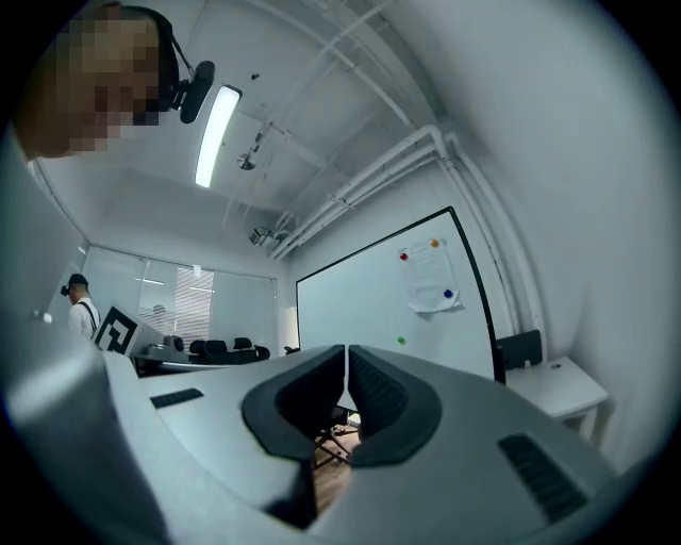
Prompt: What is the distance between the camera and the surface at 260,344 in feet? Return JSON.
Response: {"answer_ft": 8.5}

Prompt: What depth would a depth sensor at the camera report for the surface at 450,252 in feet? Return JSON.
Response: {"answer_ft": 1.8}

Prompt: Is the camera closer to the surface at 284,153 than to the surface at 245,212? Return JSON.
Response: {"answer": true}

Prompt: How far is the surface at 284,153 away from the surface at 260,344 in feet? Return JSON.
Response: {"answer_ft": 10.5}

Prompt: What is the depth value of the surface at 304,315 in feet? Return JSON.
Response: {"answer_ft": 3.8}

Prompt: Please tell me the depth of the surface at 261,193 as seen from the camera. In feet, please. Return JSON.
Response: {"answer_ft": 8.6}

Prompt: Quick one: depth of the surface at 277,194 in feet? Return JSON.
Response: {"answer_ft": 9.0}

